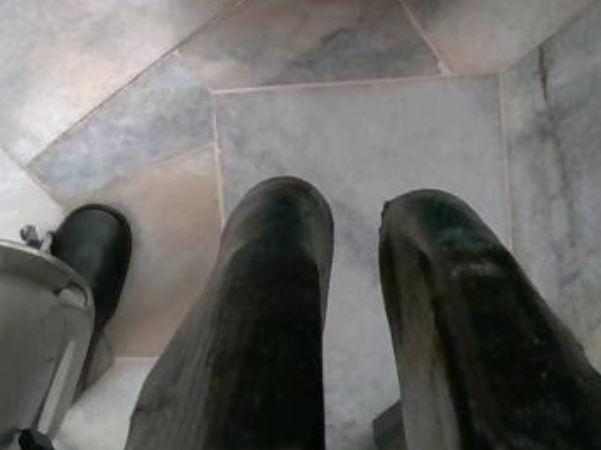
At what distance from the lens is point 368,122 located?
646 millimetres

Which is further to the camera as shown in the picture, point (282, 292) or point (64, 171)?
point (64, 171)

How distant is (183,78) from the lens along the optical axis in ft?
2.021

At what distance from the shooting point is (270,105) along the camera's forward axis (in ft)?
2.069

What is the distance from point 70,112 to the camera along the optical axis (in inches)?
23.85

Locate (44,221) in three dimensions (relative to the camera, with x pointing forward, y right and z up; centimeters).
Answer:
(61.6, -23.4, 0.4)

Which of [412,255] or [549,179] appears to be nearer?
[412,255]

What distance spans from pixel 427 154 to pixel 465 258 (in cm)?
60.1

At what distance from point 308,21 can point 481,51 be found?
17.7 cm

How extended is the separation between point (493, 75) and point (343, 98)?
0.156m

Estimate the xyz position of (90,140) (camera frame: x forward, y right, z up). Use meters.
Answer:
(0.612, -0.193, 0.078)

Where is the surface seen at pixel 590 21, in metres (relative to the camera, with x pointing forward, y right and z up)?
(0.667, 0.297, 0.210)

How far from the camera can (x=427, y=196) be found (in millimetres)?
92

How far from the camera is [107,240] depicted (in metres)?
0.615

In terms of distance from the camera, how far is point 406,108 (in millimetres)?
649

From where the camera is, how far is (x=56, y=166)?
61.0 centimetres

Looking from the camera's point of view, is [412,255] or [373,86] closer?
[412,255]

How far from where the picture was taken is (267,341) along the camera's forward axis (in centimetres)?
6.2

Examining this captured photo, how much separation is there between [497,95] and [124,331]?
16.90 inches

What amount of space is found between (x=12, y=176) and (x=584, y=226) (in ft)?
1.864

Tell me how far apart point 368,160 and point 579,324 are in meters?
0.293
